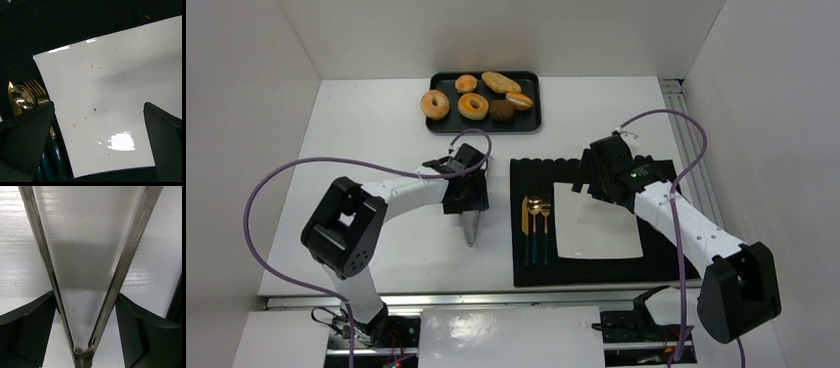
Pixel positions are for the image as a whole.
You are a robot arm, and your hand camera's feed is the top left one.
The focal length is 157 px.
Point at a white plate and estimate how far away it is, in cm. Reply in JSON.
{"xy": [124, 82], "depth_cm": 22.4}
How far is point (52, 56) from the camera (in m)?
0.222
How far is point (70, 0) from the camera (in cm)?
21.9
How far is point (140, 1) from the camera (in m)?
0.205
